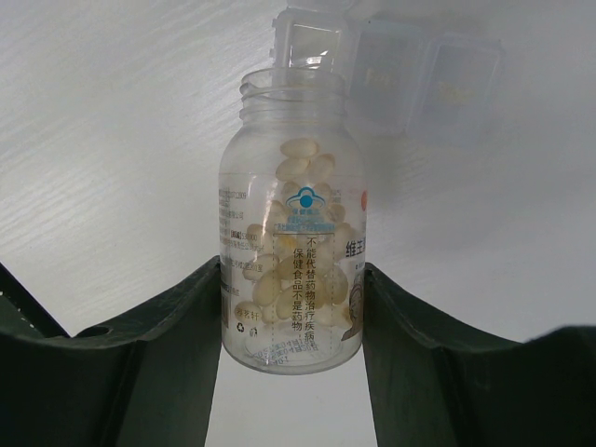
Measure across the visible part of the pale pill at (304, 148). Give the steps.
Physical span: about 1.1 cm
Endpoints: (280, 148), (318, 148)
Span in pixels = 318 - 280 = 38 px
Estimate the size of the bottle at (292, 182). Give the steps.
Physical span: about 9.1 cm
Endpoints: (292, 68), (292, 373)
Span in pixels = 373 - 68 = 305 px
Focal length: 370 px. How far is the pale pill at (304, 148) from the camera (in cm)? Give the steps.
Distance from the camera = focal length * physical span / span in pixels = 370 * 1.1 / 38 = 10.7 cm
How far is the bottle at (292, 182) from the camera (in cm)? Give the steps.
Distance from the camera = focal length * physical span / span in pixels = 370 * 9.1 / 305 = 11.0 cm
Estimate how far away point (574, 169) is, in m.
0.166
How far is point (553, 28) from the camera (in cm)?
14.2
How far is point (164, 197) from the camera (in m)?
0.197
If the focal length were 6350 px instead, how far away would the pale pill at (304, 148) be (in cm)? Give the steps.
Distance from the camera = focal length * physical span / span in pixels = 6350 * 1.1 / 38 = 183.8 cm
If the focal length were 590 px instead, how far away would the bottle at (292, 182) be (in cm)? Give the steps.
Distance from the camera = focal length * physical span / span in pixels = 590 * 9.1 / 305 = 17.6 cm
